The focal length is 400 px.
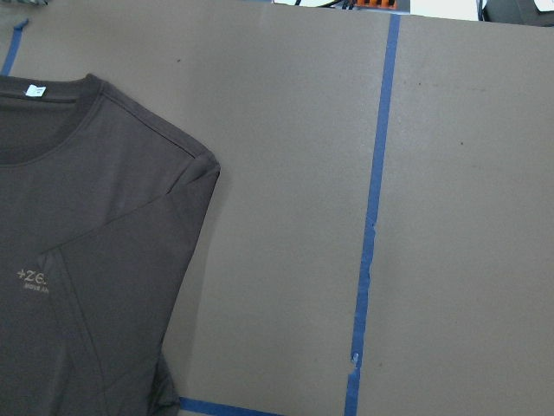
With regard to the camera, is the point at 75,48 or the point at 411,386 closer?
the point at 411,386

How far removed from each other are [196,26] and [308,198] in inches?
8.77

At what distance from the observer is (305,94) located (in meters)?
0.40

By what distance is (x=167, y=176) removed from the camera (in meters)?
0.39

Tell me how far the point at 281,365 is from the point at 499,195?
0.25 metres

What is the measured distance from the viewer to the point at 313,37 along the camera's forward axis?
1.359 ft

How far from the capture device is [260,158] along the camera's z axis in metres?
0.39

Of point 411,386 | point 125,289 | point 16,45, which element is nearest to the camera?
point 411,386

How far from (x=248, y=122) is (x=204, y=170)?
0.213 feet

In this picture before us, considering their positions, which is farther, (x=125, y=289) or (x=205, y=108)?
(x=205, y=108)

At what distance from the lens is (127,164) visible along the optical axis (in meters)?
0.40

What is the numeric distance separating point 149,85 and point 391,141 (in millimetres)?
252

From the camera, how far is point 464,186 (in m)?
0.37

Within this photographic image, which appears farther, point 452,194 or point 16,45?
point 16,45

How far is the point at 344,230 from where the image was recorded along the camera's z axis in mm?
366

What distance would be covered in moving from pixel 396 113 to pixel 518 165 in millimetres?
121

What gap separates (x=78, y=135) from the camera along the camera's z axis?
0.41 m

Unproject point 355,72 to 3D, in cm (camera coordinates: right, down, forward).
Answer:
(7.8, -13.5, 40.2)

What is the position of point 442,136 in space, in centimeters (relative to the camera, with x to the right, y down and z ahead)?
(15.7, -6.7, 38.1)

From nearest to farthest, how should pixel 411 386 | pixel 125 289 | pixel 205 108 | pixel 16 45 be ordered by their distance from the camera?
pixel 411 386 < pixel 125 289 < pixel 205 108 < pixel 16 45

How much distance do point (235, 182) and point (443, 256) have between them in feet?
0.66

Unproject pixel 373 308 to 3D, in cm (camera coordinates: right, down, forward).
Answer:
(8.3, 8.8, 34.9)

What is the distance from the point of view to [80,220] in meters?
0.38
